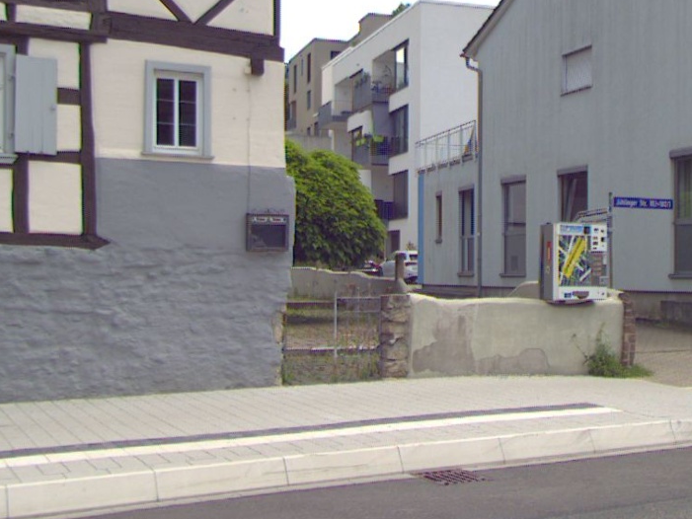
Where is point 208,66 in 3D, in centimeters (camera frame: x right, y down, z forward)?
(-157, -214, 1126)

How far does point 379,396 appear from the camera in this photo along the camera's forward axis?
10.2 meters

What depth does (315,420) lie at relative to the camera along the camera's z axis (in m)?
8.91

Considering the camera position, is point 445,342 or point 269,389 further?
point 445,342

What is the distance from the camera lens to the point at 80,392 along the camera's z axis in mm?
10651

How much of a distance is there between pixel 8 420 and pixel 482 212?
72.0ft

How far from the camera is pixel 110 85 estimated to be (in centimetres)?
1077

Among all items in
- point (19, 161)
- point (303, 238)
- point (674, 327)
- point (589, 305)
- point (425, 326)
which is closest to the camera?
point (19, 161)

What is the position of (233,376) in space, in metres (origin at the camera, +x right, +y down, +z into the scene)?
(-1.31, 1.31, 11.41)

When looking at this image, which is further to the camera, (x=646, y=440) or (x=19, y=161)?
(x=19, y=161)

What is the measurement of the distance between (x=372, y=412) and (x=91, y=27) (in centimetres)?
510

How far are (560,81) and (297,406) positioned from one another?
18346 mm

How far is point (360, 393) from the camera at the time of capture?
10563 millimetres

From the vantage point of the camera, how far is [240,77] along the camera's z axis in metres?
11.4

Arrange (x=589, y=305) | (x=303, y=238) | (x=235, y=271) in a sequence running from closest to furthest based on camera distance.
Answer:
(x=235, y=271), (x=589, y=305), (x=303, y=238)

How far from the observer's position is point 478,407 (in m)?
9.45

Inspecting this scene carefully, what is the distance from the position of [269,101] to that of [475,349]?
4142mm

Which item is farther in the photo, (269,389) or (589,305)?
(589,305)

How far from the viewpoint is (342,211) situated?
852 inches

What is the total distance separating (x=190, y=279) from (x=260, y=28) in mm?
2968

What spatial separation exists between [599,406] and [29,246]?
6140 millimetres

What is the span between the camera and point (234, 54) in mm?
11394

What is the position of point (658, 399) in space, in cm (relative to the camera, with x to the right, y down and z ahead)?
(339, 145, 1037)
